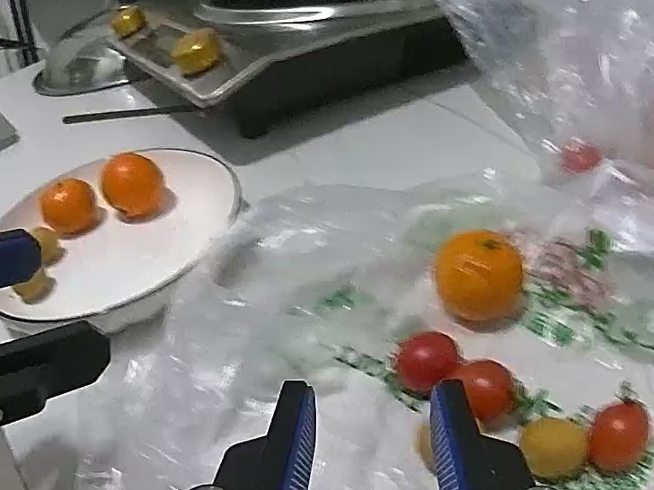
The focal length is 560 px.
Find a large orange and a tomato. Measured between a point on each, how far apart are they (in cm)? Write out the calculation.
Large orange: pixel (476, 268), depth ≈ 25.0 cm
Tomato: pixel (426, 358), depth ≈ 22.7 cm
Offset across the image ≈ 4.4 cm
Depth offset = 25.0 - 22.7 = 2.3 cm
Straight-line distance = √(offset across the image² + depth offset²) = √(4.4² + 2.3²) = 5.0 cm
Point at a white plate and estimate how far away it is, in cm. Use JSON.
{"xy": [117, 273], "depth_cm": 30.6}
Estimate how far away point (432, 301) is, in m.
0.282
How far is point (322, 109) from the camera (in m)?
0.488
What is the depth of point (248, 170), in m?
0.406
